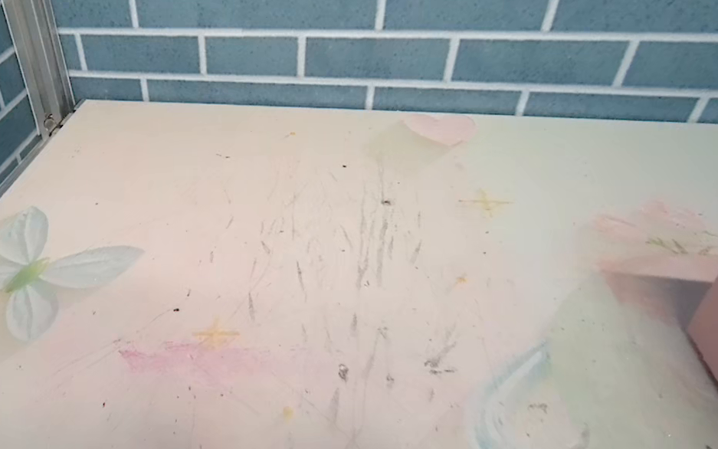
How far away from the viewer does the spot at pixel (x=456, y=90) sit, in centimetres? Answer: 49.9
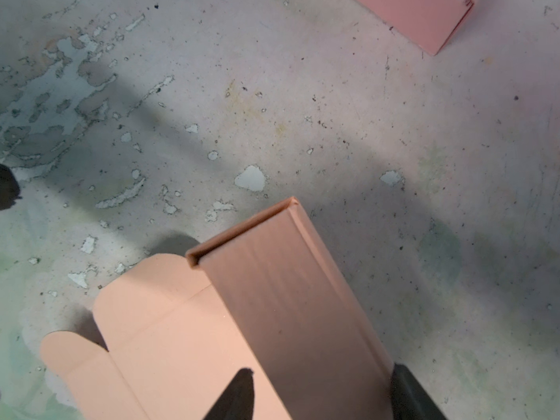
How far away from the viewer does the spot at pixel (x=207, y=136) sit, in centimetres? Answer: 20.8
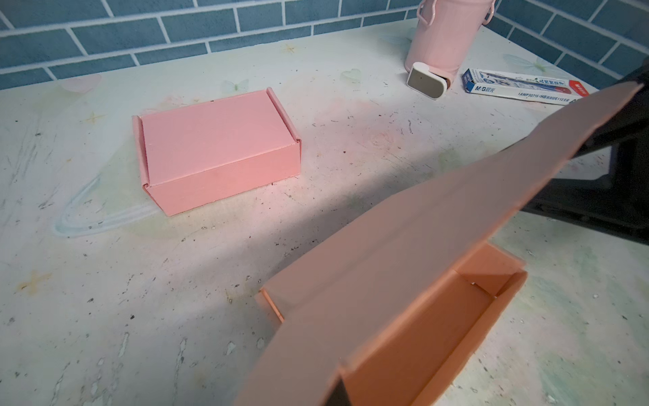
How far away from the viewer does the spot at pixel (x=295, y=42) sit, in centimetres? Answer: 45.0
